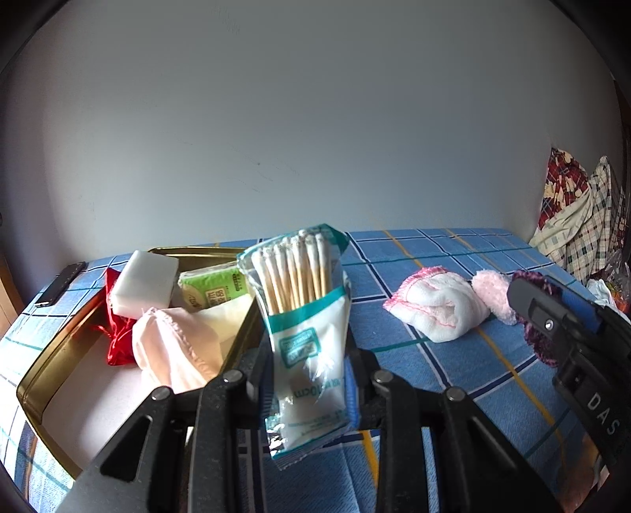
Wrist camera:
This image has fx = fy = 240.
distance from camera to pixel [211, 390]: 68 mm
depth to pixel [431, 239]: 415 mm
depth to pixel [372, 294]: 278 mm
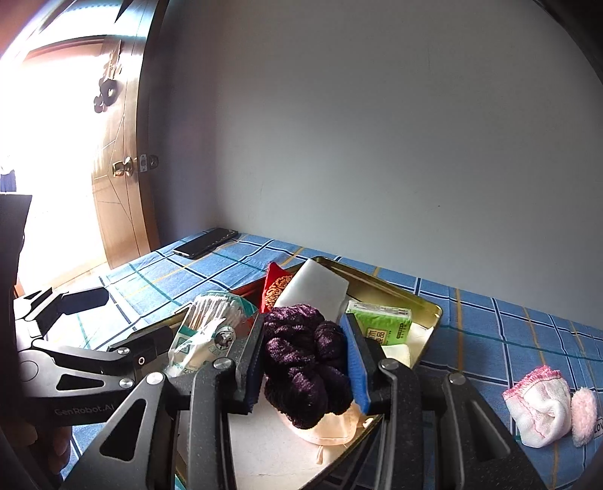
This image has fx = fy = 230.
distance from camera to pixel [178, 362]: 169 mm
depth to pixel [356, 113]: 335 mm
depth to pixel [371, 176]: 369 mm
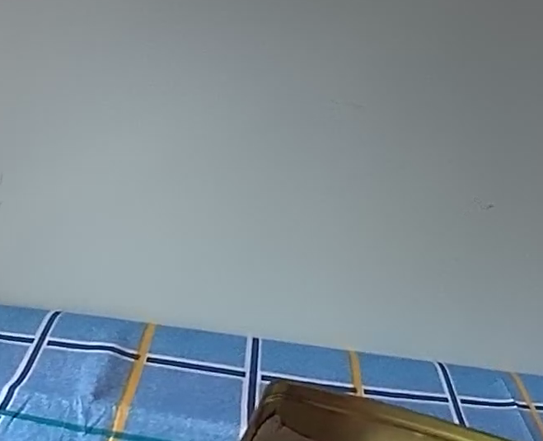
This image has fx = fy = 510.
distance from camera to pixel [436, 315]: 383 mm
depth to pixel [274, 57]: 321 mm
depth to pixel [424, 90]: 330 mm
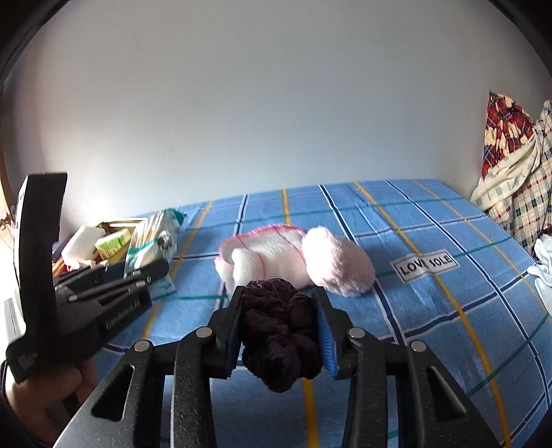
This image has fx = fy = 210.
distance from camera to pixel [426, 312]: 150 mm
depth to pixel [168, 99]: 322 mm
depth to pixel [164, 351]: 67 mm
